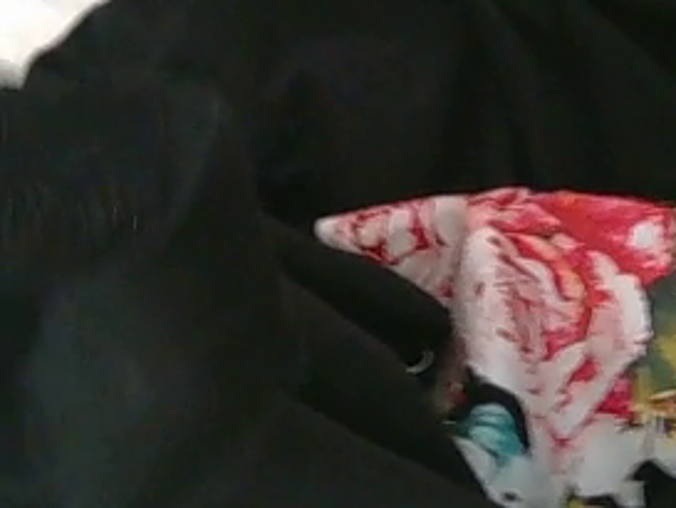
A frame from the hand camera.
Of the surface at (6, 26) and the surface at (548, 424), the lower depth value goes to the surface at (548, 424).
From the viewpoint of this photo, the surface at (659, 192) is 30 cm away.
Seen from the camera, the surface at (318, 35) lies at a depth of 34 cm.
